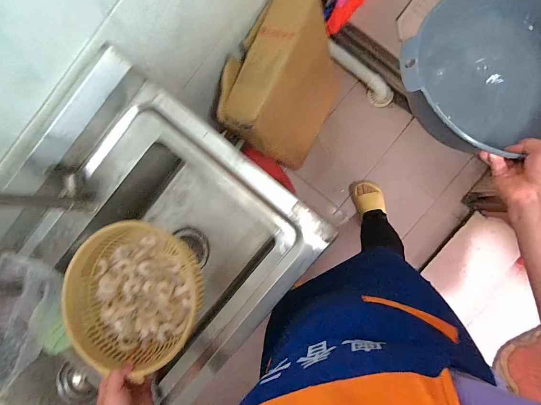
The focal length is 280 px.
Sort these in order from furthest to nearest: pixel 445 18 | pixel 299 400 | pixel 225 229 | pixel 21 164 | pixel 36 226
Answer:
pixel 225 229 → pixel 36 226 → pixel 21 164 → pixel 445 18 → pixel 299 400

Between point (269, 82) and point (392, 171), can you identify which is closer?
point (269, 82)

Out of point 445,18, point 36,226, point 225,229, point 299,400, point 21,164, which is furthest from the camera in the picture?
point 225,229

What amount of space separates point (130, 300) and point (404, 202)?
4.211ft

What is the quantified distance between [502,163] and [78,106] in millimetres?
673

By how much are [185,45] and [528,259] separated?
73.2 cm

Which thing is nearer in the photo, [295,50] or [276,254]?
[276,254]

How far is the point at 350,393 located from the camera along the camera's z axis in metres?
0.228

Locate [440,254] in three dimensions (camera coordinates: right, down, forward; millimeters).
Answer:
(832, 255, 1371)

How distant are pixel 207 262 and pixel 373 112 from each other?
1.100 m

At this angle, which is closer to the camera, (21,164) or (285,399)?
(285,399)

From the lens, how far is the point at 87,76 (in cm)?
46.3

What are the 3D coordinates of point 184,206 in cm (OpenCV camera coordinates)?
(-22.8, 1.1, 72.6)

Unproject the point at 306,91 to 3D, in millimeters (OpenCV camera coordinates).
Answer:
(123, -383, 947)

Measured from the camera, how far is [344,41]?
4.225 feet

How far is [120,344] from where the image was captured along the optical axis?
497 mm

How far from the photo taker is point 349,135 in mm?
1381

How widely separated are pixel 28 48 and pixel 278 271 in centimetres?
51.3

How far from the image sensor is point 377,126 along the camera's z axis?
1.367m

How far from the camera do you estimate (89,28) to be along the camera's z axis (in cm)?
42.3

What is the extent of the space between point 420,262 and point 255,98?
1.153 m

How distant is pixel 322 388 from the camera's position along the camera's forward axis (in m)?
0.244

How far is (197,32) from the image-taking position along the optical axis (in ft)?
2.105
